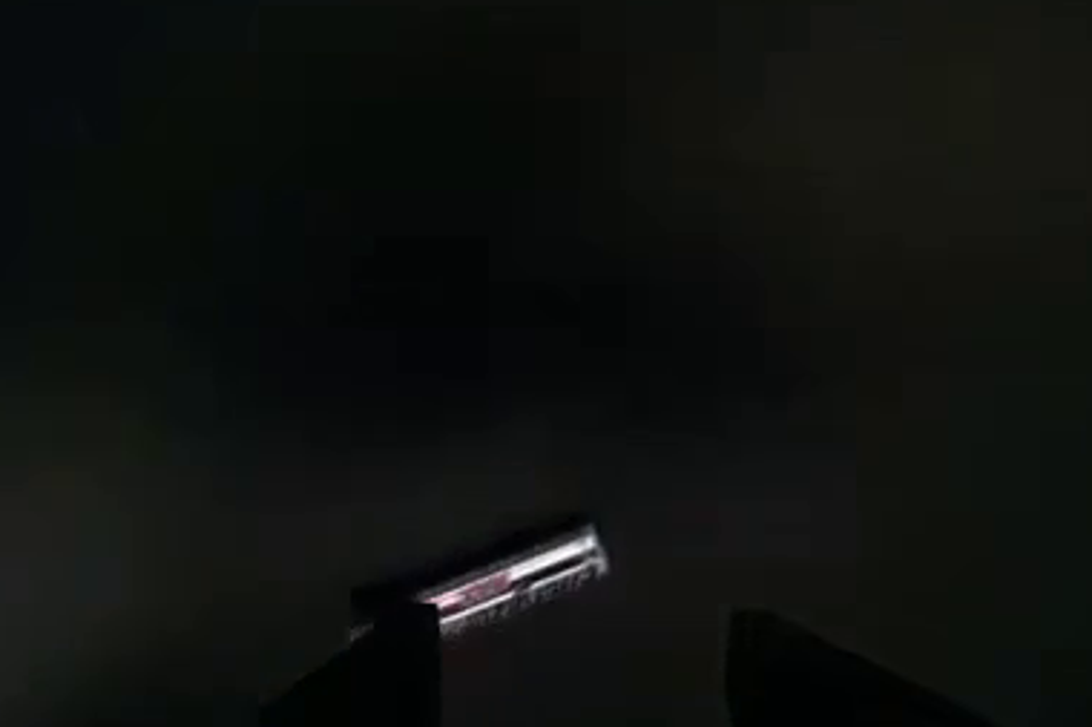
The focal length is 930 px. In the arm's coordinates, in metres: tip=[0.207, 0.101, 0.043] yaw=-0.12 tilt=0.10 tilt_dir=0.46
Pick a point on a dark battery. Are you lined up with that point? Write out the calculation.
Dark battery: pixel (504, 581)
Where the gripper would land: (529, 508)
Gap right in the picture ≈ -0.004 m
Gap up in the picture ≈ -0.014 m
Picture right, in the arm's axes = (cos(yaw), sin(yaw)) = (cos(-0.12), sin(-0.12)) = (0.993, -0.120)
Picture up, in the arm's axes = (-sin(yaw), cos(yaw)) = (0.120, 0.993)
Move = gap right × picture right + gap up × picture up = -0.004 × (0.993, -0.120) + (-0.014) × (0.120, 0.993) = (-0.006, -0.013) m
Target = tip + move = (0.207, 0.101) + (-0.006, -0.013) = (0.201, 0.088) m
Distance to move = √((-0.006)² + (-0.013)²) = 0.014 m
Lined up (within 0.02 m)? 0.014 < 0.02, so yes
